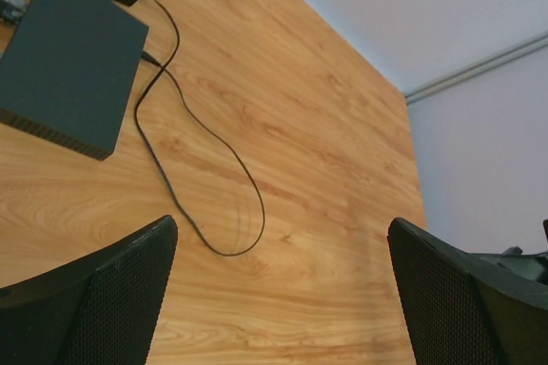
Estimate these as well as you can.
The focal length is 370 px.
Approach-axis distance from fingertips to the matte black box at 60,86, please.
about 0.171 meters
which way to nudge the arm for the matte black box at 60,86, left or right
left
